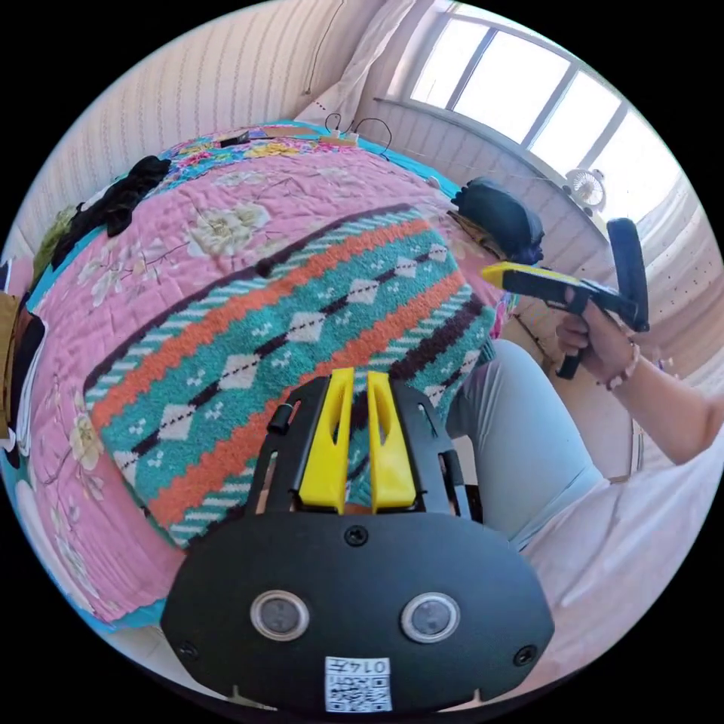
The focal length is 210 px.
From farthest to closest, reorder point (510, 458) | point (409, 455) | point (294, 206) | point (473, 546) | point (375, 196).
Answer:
point (375, 196) > point (294, 206) > point (510, 458) > point (409, 455) > point (473, 546)

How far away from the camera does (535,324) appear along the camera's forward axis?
1.256 metres

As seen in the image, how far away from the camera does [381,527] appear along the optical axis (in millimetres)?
47

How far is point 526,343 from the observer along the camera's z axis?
1.314m

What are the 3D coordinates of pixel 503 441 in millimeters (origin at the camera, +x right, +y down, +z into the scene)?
(226, 116, 289)

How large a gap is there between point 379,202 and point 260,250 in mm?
332

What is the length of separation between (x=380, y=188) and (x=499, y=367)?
1.832ft

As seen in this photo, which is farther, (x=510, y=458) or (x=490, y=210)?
(x=490, y=210)

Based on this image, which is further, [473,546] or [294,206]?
[294,206]

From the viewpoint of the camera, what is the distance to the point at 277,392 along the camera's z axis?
176mm

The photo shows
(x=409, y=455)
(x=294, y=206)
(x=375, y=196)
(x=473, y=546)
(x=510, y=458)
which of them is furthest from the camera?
(x=375, y=196)

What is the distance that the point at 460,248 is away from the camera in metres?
0.427

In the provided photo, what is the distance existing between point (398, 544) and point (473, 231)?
0.667 m

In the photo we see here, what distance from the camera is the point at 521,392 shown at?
29.2 cm

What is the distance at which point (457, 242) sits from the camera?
1.429 ft

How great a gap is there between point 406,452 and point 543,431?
0.317 meters

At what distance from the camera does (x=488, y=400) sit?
32.8 cm

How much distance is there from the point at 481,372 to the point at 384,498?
13.93 inches

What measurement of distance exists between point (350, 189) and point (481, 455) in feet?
2.171

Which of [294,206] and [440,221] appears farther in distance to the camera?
[440,221]

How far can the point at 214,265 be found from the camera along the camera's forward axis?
0.266 metres

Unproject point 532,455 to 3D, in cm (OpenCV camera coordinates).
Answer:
(25.4, 12.9, 24.6)

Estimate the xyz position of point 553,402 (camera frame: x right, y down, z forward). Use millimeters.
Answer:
(308, 53, 260)
